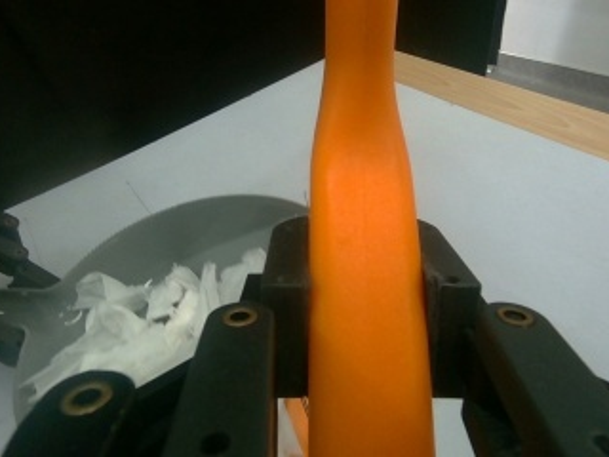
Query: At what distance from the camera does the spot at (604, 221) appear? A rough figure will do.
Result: Approx. 27 centimetres
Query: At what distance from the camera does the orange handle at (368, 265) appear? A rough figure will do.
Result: Approx. 8 centimetres
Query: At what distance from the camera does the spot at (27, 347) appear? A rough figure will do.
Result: Approx. 22 centimetres
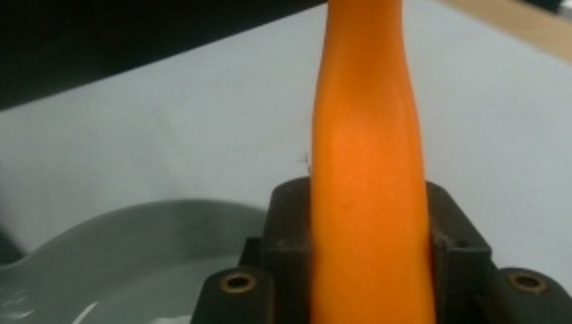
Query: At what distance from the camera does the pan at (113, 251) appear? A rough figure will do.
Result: Approx. 25 centimetres
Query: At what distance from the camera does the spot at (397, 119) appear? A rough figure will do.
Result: Approx. 9 centimetres
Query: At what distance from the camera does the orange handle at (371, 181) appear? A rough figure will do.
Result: Approx. 8 centimetres
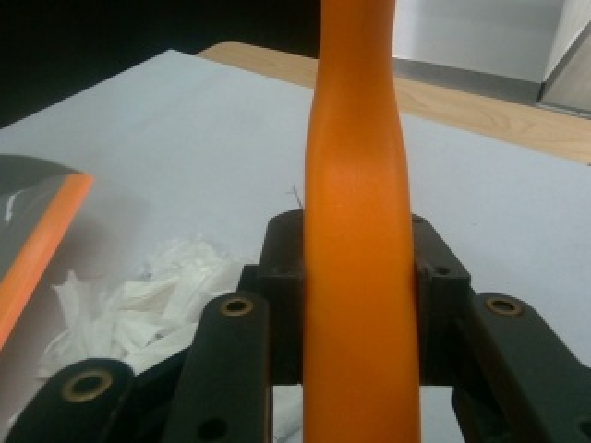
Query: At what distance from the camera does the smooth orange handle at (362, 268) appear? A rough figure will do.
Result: Approx. 8 centimetres
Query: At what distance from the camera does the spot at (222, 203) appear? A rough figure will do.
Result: Approx. 31 centimetres
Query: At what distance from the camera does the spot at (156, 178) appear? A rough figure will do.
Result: Approx. 35 centimetres
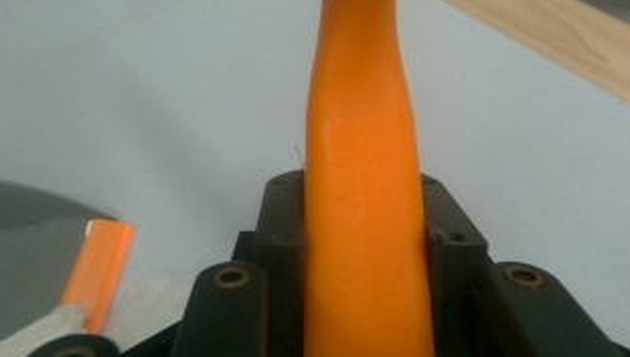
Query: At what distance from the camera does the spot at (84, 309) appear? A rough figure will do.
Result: Approx. 17 centimetres
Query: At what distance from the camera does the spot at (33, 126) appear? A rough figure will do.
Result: Approx. 22 centimetres
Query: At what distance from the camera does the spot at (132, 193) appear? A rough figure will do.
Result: Approx. 20 centimetres
